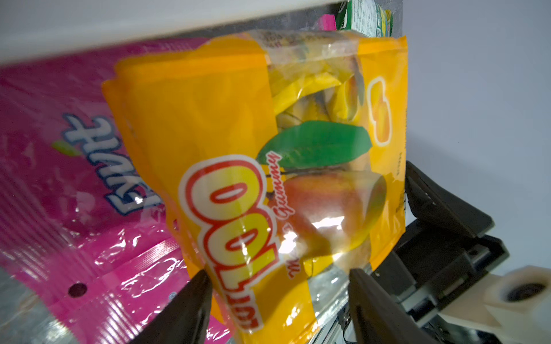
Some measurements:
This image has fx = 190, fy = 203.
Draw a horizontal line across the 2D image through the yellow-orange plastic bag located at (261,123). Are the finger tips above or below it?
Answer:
below
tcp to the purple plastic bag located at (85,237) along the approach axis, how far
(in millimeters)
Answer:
13 millimeters
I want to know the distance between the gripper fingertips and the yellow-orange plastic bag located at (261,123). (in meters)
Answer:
0.071 meters
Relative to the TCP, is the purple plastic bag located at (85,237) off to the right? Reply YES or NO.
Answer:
NO
